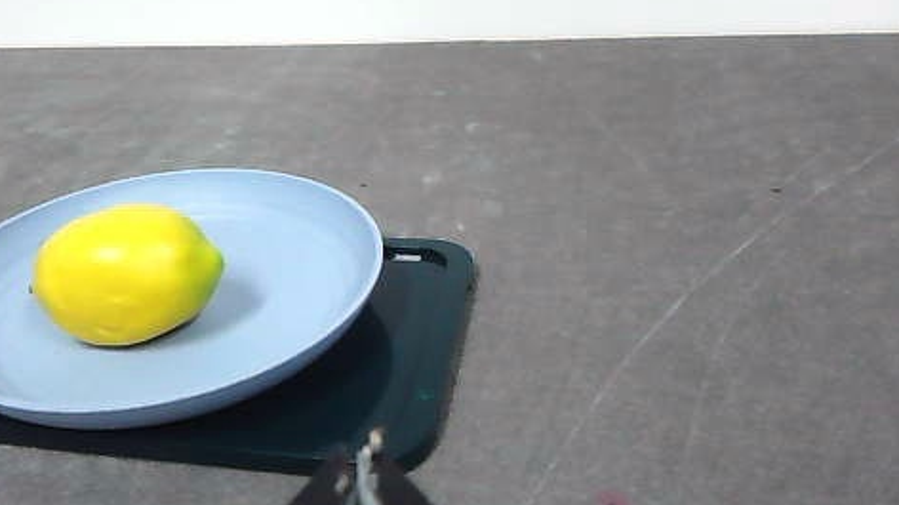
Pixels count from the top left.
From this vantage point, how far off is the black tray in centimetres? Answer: About 34.7 centimeters.
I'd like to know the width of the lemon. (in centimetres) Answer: About 7.3 centimeters.
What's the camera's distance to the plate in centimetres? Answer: About 39.7 centimeters.
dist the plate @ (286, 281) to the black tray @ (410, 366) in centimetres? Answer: About 8.2 centimeters.
